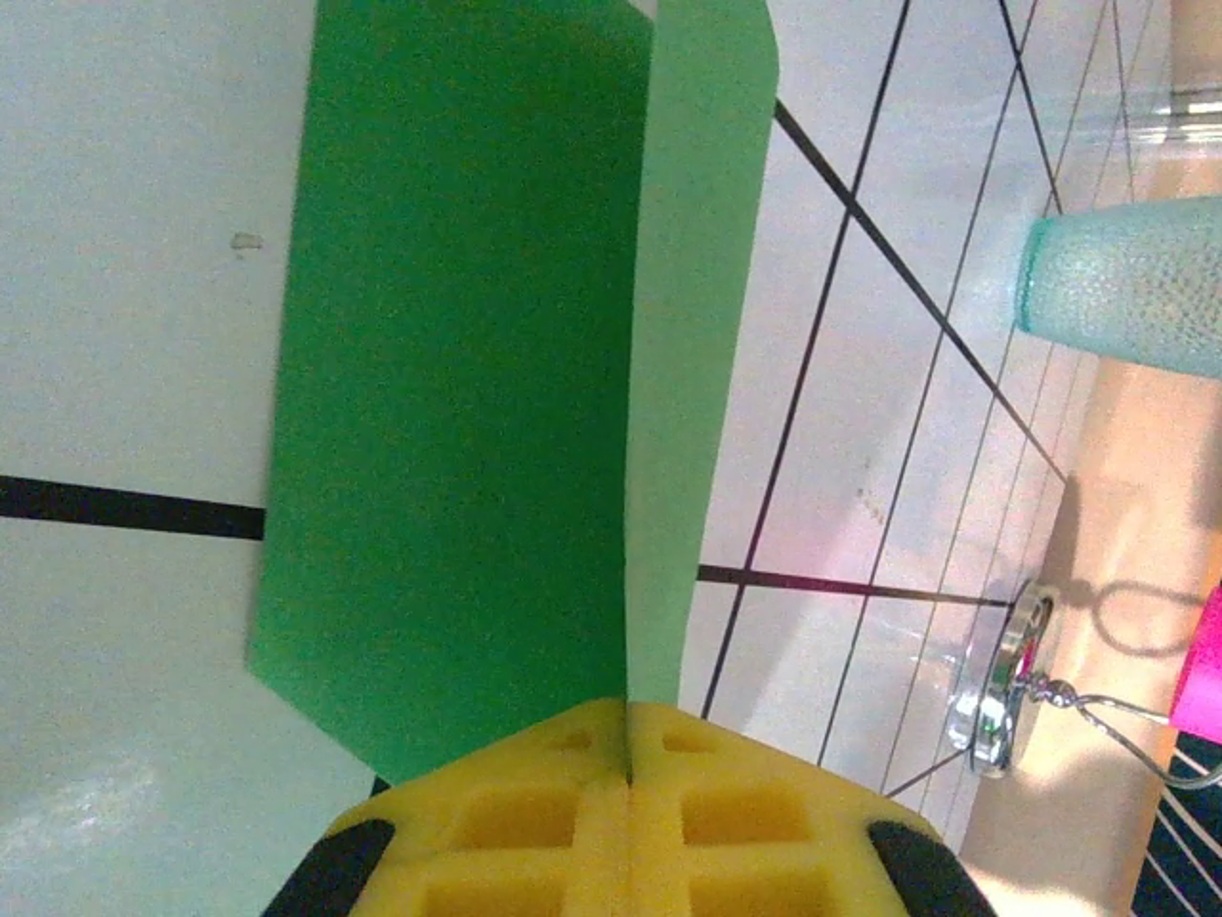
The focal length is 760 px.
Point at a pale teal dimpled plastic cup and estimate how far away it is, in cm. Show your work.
Location: (1121, 281)
Opposite edges: (1118, 207), (1118, 356)
Size in pixels = 356 - 207 = 149 px
True size ~ 6.3 cm
Distance from the camera = focal length * true size / size in pixels = 760 * 6.3 / 149 = 32.1 cm
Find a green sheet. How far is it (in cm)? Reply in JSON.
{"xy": [443, 587], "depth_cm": 10.8}
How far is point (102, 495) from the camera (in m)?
0.078
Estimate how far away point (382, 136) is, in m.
0.090
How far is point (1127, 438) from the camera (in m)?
0.612
